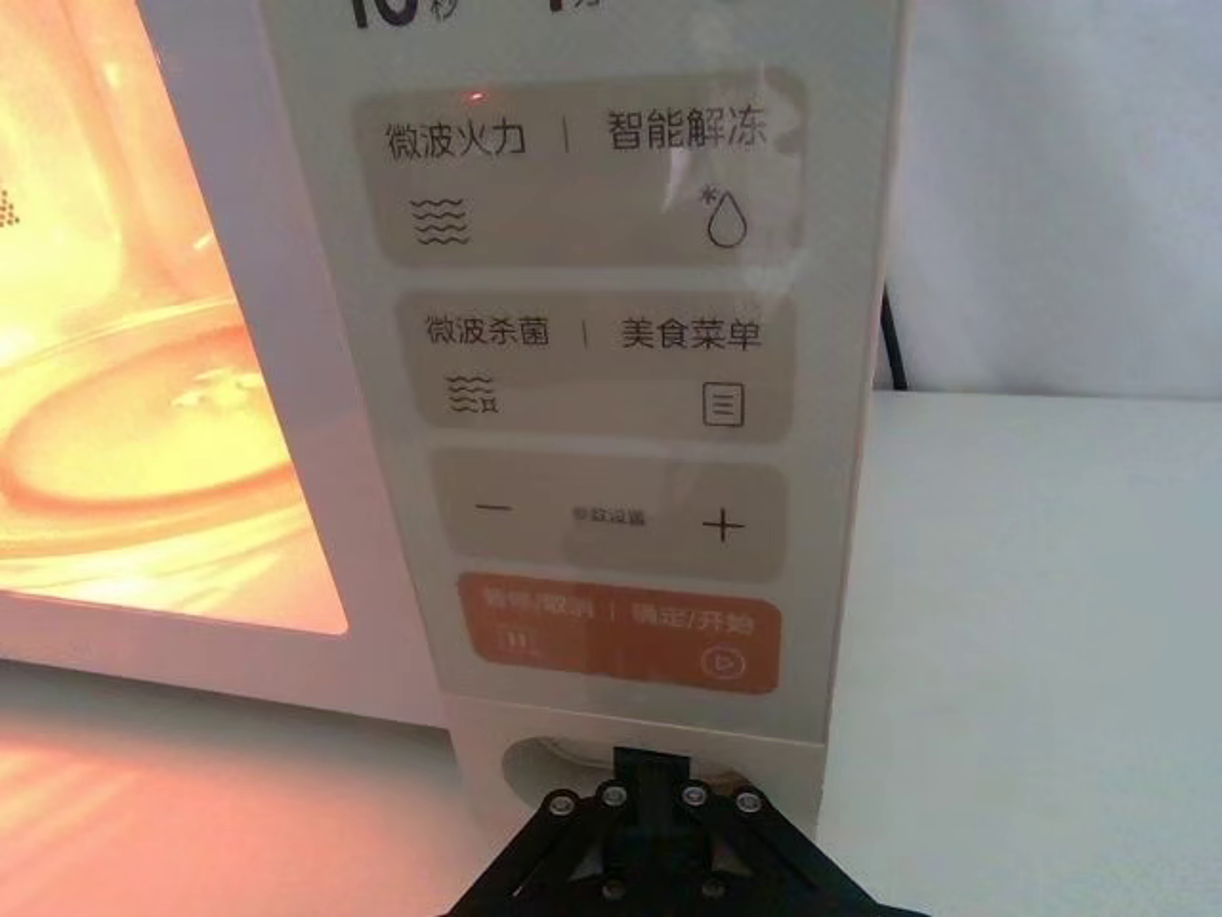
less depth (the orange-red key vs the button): the orange-red key
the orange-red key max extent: 5.9 centimeters
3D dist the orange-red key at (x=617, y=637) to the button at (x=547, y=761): 4.8 centimeters
